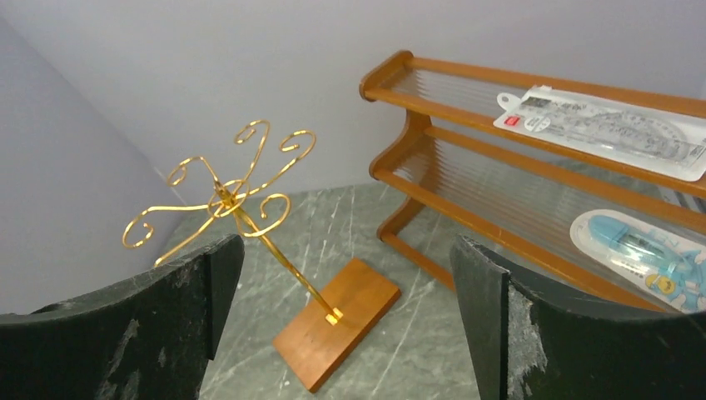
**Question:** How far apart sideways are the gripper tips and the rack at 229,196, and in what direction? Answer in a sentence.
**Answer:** To line the gripper up with the rack at 229,196, it needs to move 146mm left.

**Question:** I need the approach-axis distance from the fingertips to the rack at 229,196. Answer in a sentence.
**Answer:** To be level with the rack at 229,196, the gripper must still advance 189mm.

